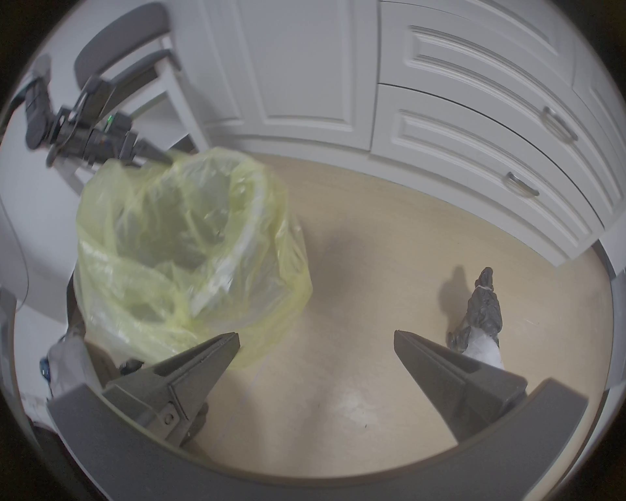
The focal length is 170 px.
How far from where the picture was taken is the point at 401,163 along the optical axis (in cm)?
38.9

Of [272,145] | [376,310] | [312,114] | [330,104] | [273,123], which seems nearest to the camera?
[376,310]

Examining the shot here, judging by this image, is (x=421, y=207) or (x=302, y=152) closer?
(x=421, y=207)

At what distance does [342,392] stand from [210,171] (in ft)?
1.282

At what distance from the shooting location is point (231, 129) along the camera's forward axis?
538mm

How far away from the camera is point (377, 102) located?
11.22 inches

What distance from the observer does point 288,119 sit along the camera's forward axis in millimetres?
424

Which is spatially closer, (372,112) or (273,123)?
(372,112)

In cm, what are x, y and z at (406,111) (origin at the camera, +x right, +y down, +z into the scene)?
(20.3, -30.3, 26.8)

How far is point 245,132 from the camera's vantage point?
0.530m

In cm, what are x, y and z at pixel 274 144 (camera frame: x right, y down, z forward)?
(-14.1, -38.8, 54.4)

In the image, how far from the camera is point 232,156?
0.546ft

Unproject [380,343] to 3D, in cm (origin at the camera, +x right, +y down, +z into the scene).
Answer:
(11.9, 16.4, 26.4)

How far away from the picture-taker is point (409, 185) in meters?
0.433

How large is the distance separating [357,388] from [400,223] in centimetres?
36.7

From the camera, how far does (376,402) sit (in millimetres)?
214

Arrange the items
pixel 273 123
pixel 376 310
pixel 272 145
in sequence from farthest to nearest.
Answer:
pixel 272 145 → pixel 273 123 → pixel 376 310

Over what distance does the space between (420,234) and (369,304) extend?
0.217 m

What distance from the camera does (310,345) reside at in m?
0.276

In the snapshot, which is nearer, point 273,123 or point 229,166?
point 229,166

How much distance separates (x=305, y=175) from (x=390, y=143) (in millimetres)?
266

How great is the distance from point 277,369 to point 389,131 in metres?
0.558

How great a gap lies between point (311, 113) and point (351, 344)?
1.817 ft
